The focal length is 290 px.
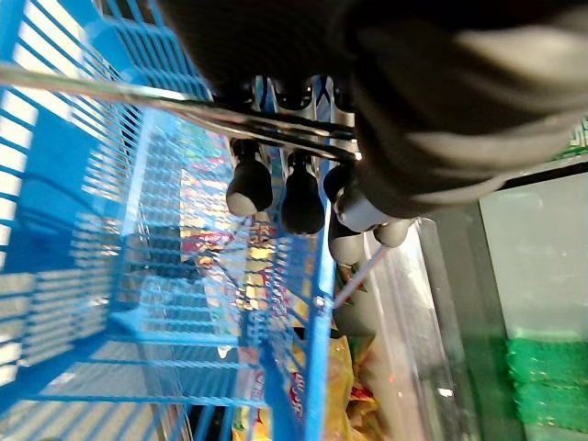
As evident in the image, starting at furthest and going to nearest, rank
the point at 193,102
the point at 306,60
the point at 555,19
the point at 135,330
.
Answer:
1. the point at 135,330
2. the point at 193,102
3. the point at 306,60
4. the point at 555,19

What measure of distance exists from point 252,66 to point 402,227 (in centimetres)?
8.8

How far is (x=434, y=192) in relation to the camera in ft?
0.229

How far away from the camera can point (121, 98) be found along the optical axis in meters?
0.110

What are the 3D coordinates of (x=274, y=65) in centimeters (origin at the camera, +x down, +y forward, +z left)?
(-4.3, 7.1, 0.6)

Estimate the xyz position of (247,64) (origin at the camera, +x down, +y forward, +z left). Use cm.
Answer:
(-4.4, 7.3, 1.3)

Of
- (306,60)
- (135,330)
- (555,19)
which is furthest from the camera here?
(135,330)

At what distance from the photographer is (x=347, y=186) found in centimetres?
9.9

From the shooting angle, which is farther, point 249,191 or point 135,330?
point 135,330

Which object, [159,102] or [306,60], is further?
[159,102]

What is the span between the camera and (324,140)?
0.111m

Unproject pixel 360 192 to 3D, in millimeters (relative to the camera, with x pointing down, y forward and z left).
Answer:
(-14, 88, -19)

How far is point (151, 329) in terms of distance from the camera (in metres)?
0.389

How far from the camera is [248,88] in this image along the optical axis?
92 millimetres

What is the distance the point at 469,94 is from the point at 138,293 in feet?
1.425

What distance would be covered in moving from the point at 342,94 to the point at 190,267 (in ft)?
1.201

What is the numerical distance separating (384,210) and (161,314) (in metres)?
0.394

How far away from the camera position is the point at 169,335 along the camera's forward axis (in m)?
0.392

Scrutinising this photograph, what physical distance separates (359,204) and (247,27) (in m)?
0.056

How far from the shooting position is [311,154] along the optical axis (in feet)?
0.412

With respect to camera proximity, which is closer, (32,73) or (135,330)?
(32,73)

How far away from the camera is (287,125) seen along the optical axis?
0.107 metres

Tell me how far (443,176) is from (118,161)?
0.401 meters
